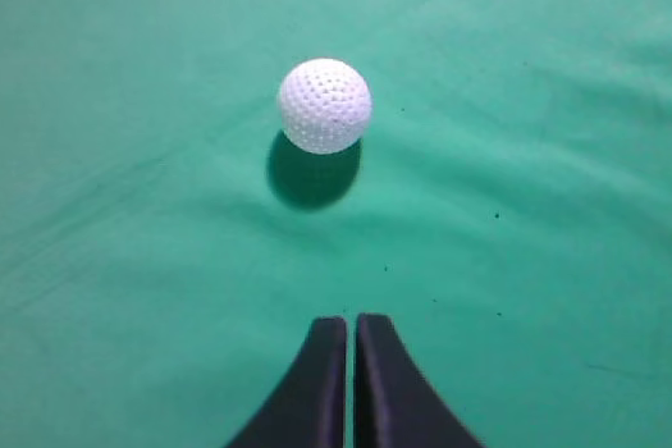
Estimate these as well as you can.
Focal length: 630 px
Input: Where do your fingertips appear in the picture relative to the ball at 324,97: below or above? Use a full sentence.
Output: The fingertips appear below the ball at 324,97 in the picture.
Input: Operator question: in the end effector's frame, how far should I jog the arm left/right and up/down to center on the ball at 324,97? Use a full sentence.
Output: The in-plane displacement from the gripper axis to the ball at 324,97 amounts to 0.4 in left and 0.8 in up.
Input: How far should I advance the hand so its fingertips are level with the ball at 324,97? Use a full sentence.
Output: The forward distance from the fingertips along the approach axis to the ball at 324,97 is 5.8 in.
